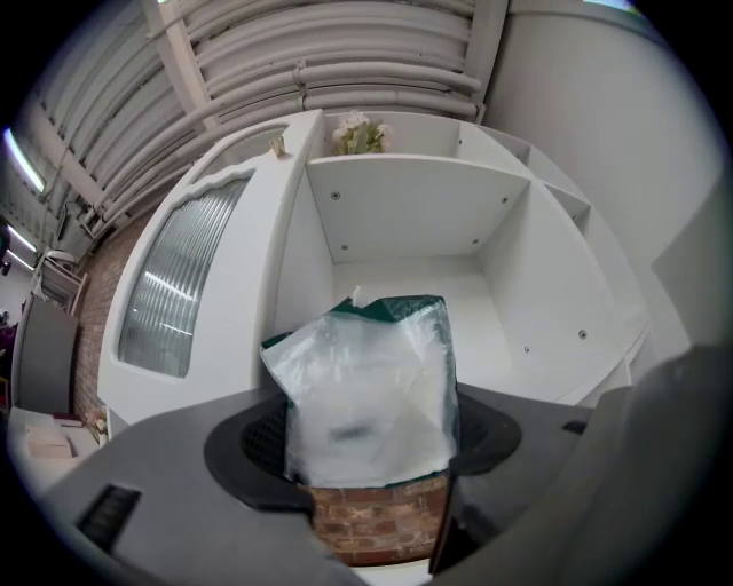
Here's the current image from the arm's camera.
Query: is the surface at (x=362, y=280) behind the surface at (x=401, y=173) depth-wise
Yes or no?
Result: yes
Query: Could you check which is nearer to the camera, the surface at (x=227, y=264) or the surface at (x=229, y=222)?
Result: The surface at (x=227, y=264) is nearer the lens.
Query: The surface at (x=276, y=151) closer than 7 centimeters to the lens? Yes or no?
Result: no
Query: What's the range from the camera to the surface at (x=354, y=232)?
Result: Roughly 33.2 centimeters.
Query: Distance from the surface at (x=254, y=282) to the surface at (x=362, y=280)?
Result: 29.4 centimeters or so.
